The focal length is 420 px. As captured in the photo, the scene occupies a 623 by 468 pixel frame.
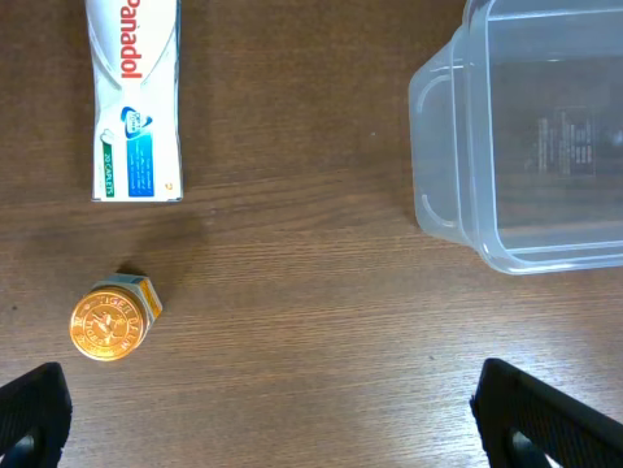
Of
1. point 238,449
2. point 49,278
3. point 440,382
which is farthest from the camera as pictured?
point 440,382

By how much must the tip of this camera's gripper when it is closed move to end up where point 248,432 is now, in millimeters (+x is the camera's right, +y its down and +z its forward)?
(-34, 101, 189)

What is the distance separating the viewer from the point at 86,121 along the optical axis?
0.254 m

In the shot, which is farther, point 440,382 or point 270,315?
point 440,382

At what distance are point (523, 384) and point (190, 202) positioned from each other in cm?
22.5

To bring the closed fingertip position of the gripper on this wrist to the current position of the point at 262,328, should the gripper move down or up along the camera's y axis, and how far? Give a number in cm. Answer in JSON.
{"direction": "down", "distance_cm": 2.9}

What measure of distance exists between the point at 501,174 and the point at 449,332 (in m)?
0.115

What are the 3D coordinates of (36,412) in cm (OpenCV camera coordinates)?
(-5.4, 3.5, 7.8)

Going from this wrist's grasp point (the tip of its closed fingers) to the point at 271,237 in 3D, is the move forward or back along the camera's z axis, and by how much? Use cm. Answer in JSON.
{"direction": "forward", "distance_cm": 18.4}

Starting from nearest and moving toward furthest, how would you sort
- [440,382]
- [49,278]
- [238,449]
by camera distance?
[49,278] < [238,449] < [440,382]

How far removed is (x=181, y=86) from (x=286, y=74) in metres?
0.068

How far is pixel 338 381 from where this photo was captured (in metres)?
0.292

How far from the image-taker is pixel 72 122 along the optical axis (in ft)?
0.828

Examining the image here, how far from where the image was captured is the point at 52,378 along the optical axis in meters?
0.084

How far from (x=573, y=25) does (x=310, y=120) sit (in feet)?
0.642

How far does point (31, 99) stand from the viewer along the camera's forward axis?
0.812 feet

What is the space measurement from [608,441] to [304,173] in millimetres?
232

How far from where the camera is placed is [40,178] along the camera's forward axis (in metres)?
0.251

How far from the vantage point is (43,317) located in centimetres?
25.6

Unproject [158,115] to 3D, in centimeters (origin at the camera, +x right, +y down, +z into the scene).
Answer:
(-8.7, -6.7, 23.2)

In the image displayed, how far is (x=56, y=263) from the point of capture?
0.255 metres

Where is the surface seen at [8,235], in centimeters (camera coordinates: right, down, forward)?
(-19.2, 0.1, 24.9)

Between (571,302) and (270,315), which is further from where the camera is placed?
(571,302)

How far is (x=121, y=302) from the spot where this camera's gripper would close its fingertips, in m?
0.150

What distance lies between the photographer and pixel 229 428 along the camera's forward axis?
281 mm

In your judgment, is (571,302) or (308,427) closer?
(308,427)

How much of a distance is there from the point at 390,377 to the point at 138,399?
172mm
